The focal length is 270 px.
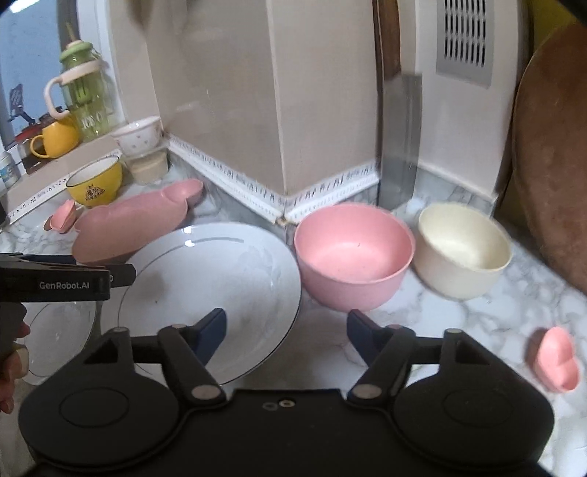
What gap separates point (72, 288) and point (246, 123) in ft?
0.726

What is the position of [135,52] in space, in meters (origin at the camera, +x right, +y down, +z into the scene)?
(-0.337, -0.436, 0.414)

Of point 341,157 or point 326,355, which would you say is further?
point 341,157

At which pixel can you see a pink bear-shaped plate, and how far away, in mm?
[128,224], 384 mm

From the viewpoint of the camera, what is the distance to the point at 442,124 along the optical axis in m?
0.307

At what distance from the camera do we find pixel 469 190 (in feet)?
1.028

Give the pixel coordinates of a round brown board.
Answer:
(550, 154)

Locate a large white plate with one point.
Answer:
[217,286]

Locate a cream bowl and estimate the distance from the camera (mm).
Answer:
[462,250], 290 mm

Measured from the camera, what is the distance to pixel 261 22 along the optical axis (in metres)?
0.164

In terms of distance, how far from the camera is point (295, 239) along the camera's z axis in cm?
24.6

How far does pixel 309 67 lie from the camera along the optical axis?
0.668 ft

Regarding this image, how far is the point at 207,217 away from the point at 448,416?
389 mm

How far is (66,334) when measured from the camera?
0.236 m

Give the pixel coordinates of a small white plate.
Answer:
(55,330)

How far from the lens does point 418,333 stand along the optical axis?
0.224 m

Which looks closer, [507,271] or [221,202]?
[507,271]

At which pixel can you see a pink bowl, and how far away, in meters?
(352, 253), 0.299 meters

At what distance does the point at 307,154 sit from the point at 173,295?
20.6 cm

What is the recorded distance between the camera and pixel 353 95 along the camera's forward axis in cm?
25.2

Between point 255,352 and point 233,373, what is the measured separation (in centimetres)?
2.5

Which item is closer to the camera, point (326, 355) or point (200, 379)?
point (200, 379)

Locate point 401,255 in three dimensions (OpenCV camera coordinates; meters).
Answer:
(0.110, 0.006, 0.250)
